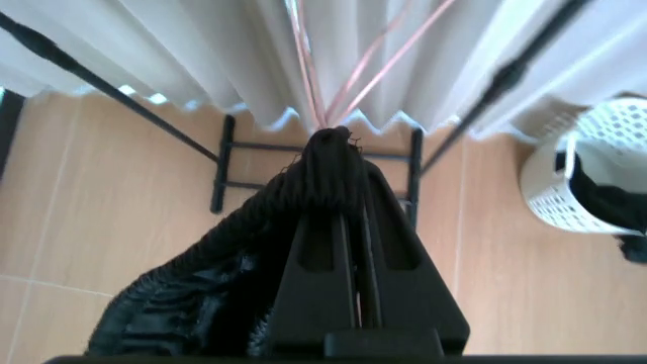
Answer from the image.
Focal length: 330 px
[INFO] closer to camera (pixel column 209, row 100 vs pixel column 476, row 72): pixel column 476, row 72
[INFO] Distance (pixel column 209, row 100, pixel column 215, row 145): 0.19 m
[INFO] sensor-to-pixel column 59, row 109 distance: 1.50 m
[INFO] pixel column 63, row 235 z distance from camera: 1.37 m
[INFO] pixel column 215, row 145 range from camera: 1.38 m
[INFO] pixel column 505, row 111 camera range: 1.01 m
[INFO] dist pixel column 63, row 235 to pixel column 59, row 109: 0.58 m
